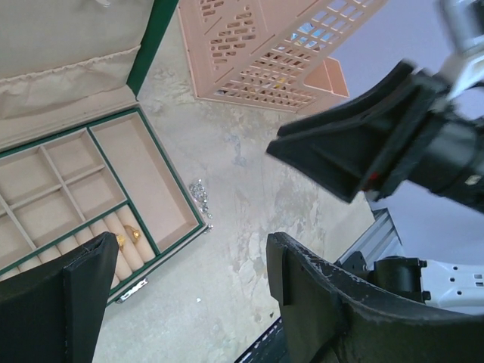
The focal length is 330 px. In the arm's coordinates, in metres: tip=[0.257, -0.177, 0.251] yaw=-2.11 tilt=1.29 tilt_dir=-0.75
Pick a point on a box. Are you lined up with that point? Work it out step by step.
Box: pixel (30, 165)
Going straight down, the gripper lands at: (62, 281)
Gap right in the picture ≈ -0.056 m
Gap up in the picture ≈ 0.094 m
Picture right, in the arm's axes = (cos(yaw), sin(yaw)) = (cos(-2.11), sin(-2.11)) = (-0.513, -0.858)
Picture up, in the arm's axes = (-sin(yaw), cos(yaw)) = (0.858, -0.513)
Move = gap right · picture right + gap up · picture up = -0.056 · (-0.513, -0.858) + 0.094 · (0.858, -0.513) = (0.109, 0.000) m
Target = tip + move = (0.257, -0.177) + (0.109, 0.000) = (0.366, -0.177) m
Distance to move = √(0.109² + 0.000²) = 0.109 m
Lined up (within 0.02 m)? 0.109 ≥ 0.02, so no
